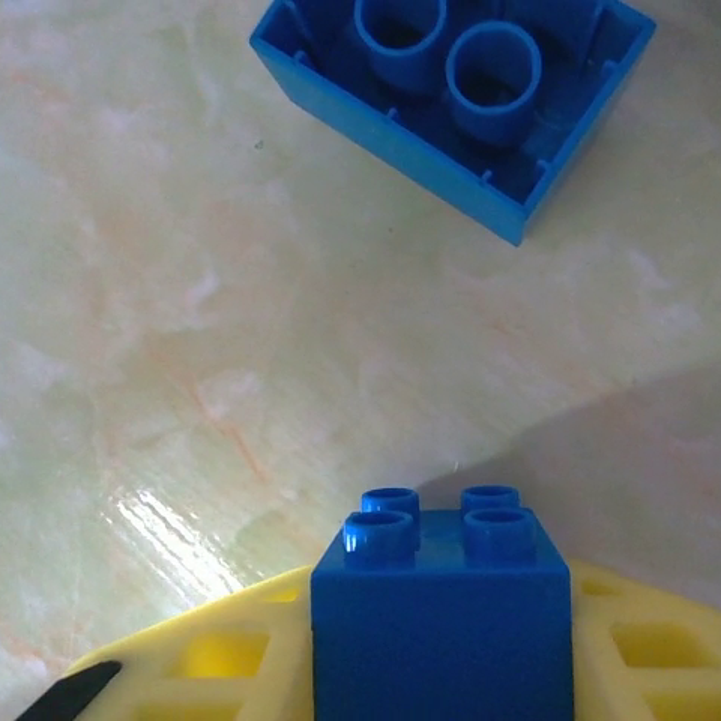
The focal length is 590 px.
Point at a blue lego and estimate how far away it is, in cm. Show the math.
Pixel: (443, 607)
Edges: (311, 603), (571, 603)
Apparent size = 571 - 311 = 260 px
True size ≈ 3.1 cm
Depth = focal length × true size / apparent size = 590 × 3.1 / 260 = 7.0 cm
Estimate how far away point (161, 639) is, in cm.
7.0
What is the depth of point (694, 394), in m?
0.10
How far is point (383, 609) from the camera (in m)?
0.07
